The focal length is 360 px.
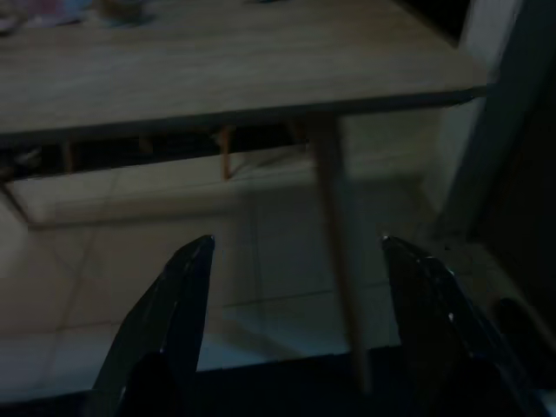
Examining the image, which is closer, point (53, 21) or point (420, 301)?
point (420, 301)

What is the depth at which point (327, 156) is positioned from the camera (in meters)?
0.460

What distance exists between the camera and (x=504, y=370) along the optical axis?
6.3 centimetres

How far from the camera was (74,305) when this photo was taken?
1009mm

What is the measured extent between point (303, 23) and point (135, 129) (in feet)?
0.956

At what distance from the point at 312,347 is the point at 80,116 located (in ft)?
2.475

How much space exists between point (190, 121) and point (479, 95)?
255 millimetres

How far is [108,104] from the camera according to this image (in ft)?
1.057

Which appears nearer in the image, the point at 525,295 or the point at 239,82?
the point at 239,82

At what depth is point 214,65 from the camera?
378 mm

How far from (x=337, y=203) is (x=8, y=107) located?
0.389m

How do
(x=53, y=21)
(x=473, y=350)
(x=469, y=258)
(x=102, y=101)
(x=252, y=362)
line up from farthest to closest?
(x=469, y=258) > (x=252, y=362) > (x=53, y=21) > (x=102, y=101) > (x=473, y=350)

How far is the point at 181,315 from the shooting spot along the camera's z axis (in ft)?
0.253

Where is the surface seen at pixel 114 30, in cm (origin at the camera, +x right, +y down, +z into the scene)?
(-24.3, -25.6, 51.1)

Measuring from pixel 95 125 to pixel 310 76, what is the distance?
19.8 cm

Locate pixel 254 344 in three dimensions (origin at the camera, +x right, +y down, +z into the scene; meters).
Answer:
(-0.068, 0.348, 0.892)

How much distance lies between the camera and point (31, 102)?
0.340 m

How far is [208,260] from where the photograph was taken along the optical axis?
105 mm

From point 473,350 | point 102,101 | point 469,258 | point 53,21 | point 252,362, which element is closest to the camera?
point 473,350

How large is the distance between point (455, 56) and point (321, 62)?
0.137 meters

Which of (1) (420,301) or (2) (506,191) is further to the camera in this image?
(2) (506,191)

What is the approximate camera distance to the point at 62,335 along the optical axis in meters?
0.940

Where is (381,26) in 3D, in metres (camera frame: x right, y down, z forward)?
(0.126, -0.227, 0.443)
